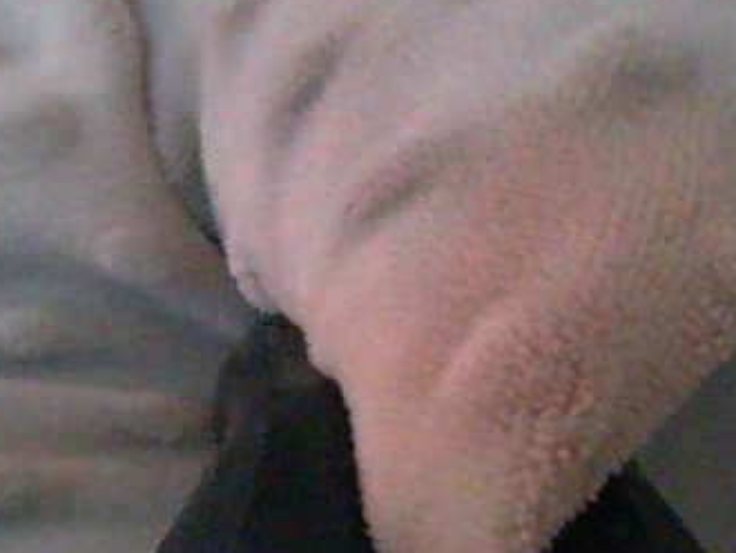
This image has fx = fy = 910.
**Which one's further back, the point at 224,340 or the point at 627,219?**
The point at 224,340.

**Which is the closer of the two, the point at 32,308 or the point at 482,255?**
The point at 482,255.

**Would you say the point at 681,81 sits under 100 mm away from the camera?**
Yes.

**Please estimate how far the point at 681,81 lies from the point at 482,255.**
20 mm.

